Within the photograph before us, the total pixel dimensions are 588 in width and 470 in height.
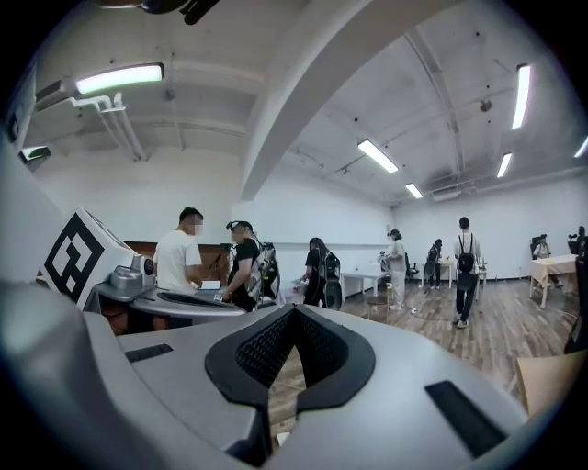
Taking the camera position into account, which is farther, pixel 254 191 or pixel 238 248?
pixel 254 191

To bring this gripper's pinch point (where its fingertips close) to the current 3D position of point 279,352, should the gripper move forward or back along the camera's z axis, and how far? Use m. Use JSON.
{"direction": "back", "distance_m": 0.025}

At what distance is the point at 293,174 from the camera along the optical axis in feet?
8.719

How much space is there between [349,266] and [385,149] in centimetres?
291.7

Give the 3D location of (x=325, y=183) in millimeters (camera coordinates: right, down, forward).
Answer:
(695, -1233, 3092)

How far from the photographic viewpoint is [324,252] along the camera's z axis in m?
1.891

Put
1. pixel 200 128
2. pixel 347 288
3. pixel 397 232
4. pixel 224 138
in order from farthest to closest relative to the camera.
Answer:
pixel 347 288 > pixel 397 232 > pixel 224 138 > pixel 200 128

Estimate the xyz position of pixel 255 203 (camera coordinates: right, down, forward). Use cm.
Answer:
(-67.1, -53.6, 221.6)

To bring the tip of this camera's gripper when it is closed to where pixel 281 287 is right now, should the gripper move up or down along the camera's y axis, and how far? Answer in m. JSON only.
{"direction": "down", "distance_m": 0.703}

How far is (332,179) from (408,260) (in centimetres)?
403.5

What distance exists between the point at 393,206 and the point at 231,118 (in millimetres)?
5745

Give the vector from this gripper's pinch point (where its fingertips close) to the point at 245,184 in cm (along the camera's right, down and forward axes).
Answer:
(-62.6, -68.8, 151.4)

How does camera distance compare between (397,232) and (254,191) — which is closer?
(254,191)

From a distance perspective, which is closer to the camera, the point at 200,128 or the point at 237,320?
the point at 237,320

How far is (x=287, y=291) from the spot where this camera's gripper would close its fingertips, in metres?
1.977

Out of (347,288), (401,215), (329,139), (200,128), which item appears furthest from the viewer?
(401,215)

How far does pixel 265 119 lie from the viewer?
3.144 feet

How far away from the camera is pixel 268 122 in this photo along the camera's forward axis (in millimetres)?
886

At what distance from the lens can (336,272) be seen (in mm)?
1898

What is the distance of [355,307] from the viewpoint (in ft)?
8.927

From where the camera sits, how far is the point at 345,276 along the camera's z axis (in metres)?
3.254

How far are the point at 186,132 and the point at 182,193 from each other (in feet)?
3.097

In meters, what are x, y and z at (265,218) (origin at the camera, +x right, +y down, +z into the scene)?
(-0.511, -0.295, 2.292)

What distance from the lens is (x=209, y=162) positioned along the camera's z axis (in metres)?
1.909

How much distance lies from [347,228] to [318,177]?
1437 mm

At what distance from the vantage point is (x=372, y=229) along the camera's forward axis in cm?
394.9

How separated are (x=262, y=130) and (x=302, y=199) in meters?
1.752
